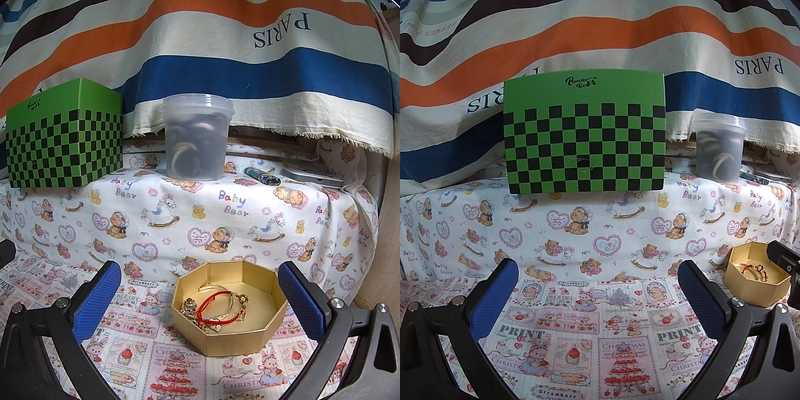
The camera sees the green checkered box near <585, 132> at a depth of 178mm.
As far as I can tell, the spot at <574, 87> is 162mm from the camera.
The spot at <725, 90> has a depth from the camera of 246mm.
Relative to the camera, the spot at <557, 181> sits at a depth of 193mm.
Of the spot at <692, 178> and the spot at <689, 150>, the one nearer the lens is the spot at <692, 178>.
The depth of the spot at <519, 222> is 228mm.
The distance separating the spot at <725, 90> and the spot at <557, 181> is roughly 335mm.
A string stretched from the spot at <689, 150> to the green checkered box near <585, 132> would measure 232mm.
